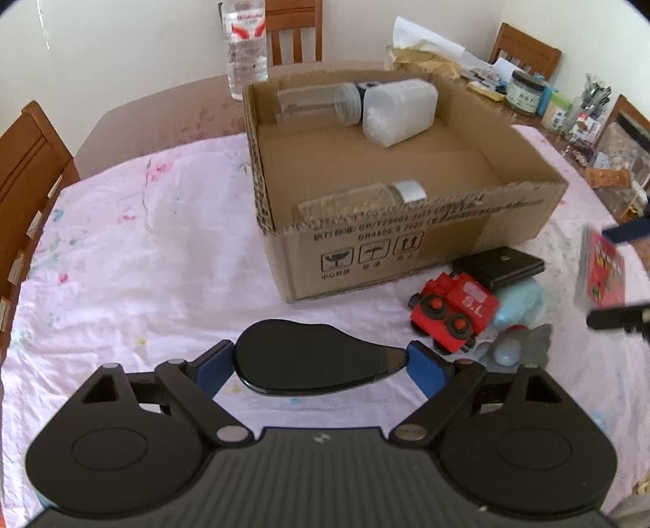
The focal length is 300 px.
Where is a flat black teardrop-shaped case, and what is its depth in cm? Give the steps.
Pixel: (308, 359)
Opposite edges: (232, 355), (406, 362)
Size in the image = √((406 - 232)² + (362 - 355)²) = 174 px
Real size ≈ 8.0 cm
Distance from the camera = focal length × real size / size in the image = 300 × 8.0 / 174 = 13.8 cm
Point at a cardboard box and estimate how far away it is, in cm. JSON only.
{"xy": [406, 260], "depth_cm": 20.6}
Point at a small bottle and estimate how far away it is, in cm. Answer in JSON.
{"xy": [365, 198], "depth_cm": 19.8}
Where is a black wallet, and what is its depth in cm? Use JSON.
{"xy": [498, 266], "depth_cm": 20.3}
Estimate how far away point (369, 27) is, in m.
0.943
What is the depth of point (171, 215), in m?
0.261
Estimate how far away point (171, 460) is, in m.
0.046
